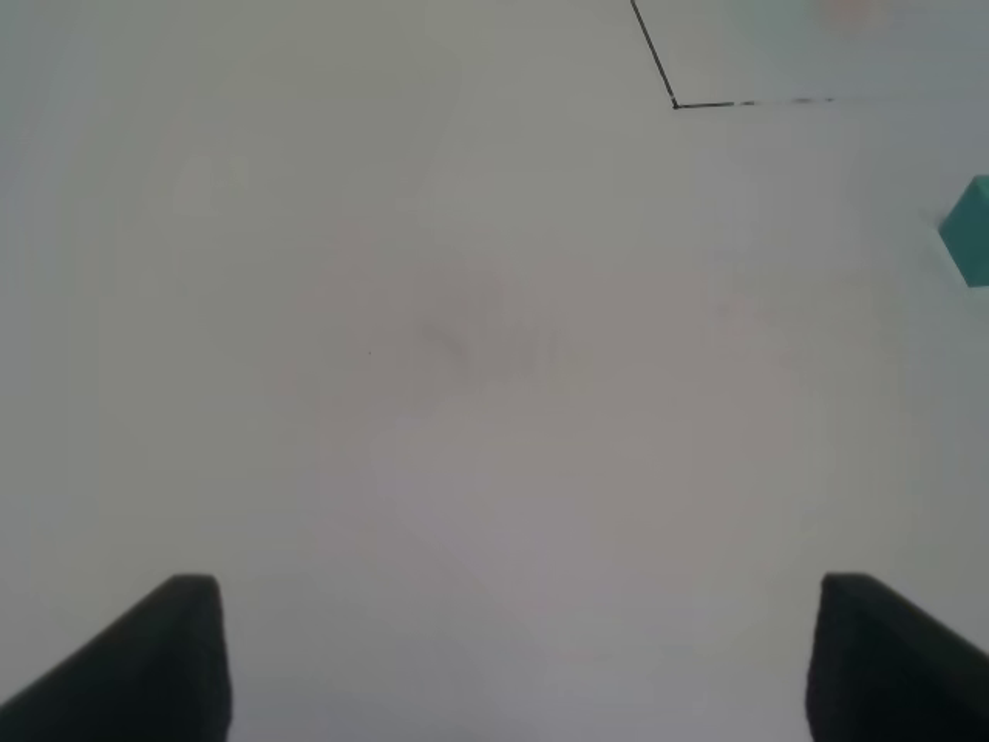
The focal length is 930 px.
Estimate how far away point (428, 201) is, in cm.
46.7
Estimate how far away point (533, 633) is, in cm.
34.8
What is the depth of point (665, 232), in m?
0.470
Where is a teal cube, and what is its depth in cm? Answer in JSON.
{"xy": [963, 231], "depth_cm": 46.7}
